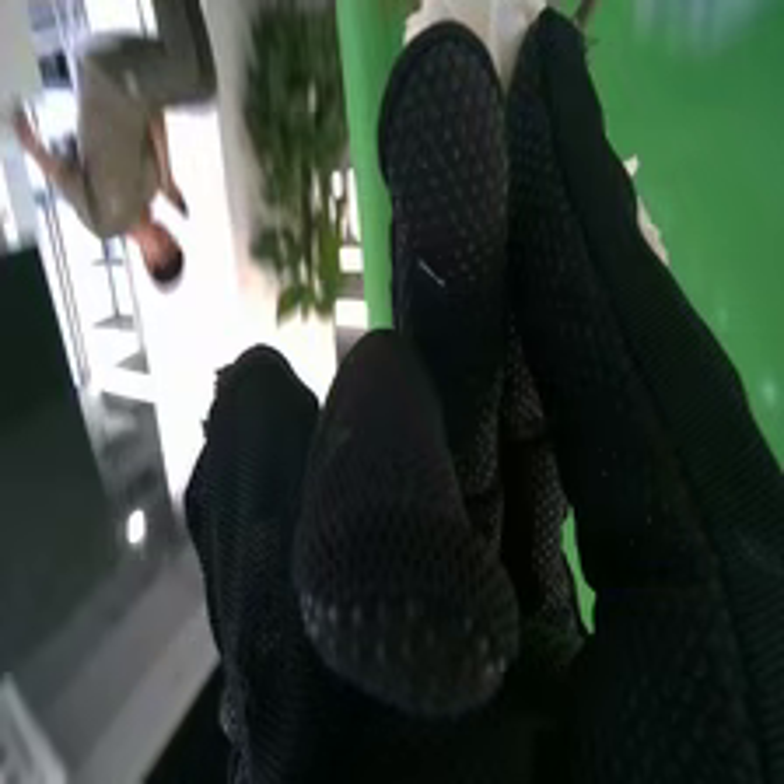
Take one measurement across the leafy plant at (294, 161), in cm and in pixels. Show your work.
Physical span: about 55.7 cm
Endpoints: (260, 161), (341, 161)
Apparent span = 341 - 260 = 81 px
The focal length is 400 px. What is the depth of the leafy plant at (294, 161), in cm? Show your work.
Distance = focal length * physical span / apparent span = 400 * 55.7 / 81 = 275.1 cm
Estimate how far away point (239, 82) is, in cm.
259.0
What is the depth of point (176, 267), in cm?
222.6
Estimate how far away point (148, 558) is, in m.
3.225
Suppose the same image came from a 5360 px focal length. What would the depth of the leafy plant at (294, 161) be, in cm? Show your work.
Distance = focal length * physical span / apparent span = 5360 * 55.7 / 81 = 3685.8 cm
